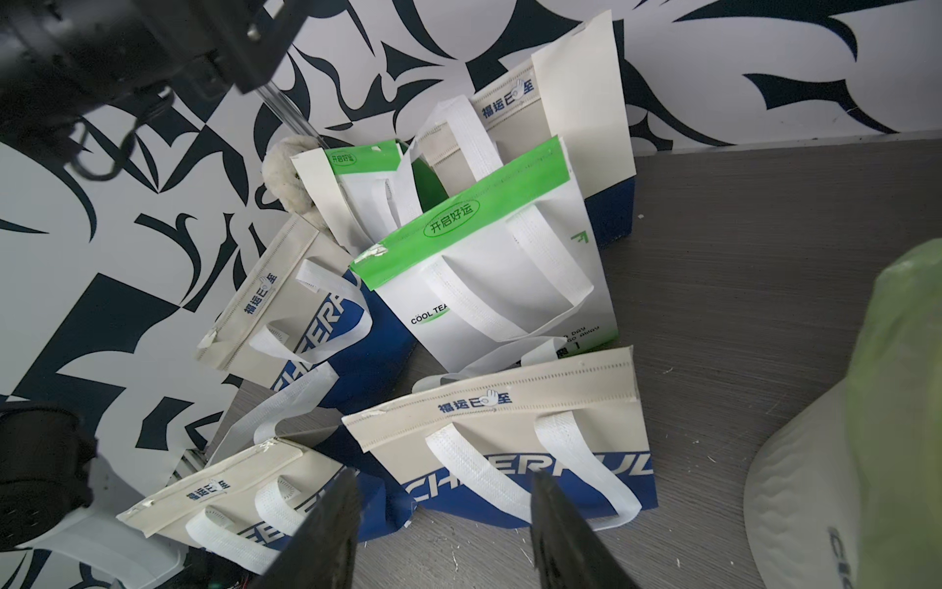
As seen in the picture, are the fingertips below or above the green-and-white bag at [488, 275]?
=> below
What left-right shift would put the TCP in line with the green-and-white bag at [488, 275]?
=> right by 2.7 cm
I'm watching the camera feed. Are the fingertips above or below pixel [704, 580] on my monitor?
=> above
